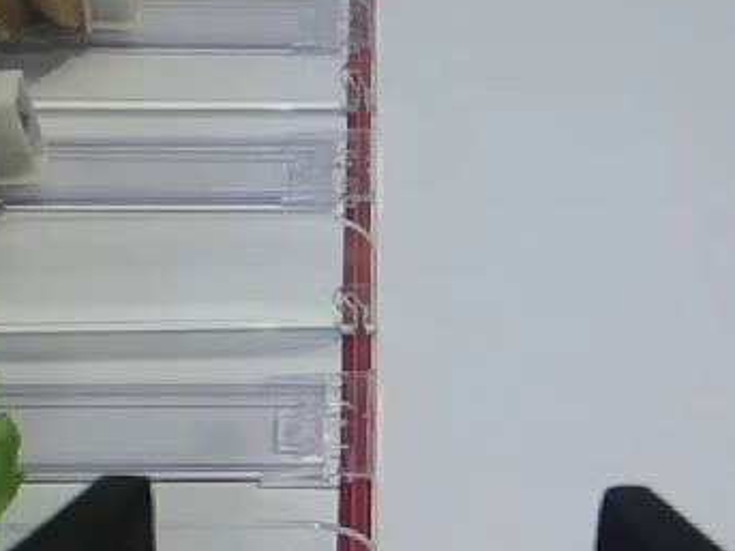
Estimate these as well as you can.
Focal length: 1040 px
1. Does the gap between the lens and the white table at [620, 224] exceed 20 centimeters? True or false?
true
2. What is the direct line distance between the spot at pixel [699, 414] and the spot at pixel [412, 309]?
10.2 centimeters
3. How far back from the lens is the spot at pixel [500, 519]?
31.4 centimeters
4. Who is nearer to the camera, the spot at pixel [412, 309] or the spot at pixel [41, 93]?
the spot at pixel [412, 309]
5. How far into the scene is the spot at pixel [699, 414], counting from the camera?
33.4 centimeters
6. the depth at the spot at pixel [466, 479]?
32.2 centimeters
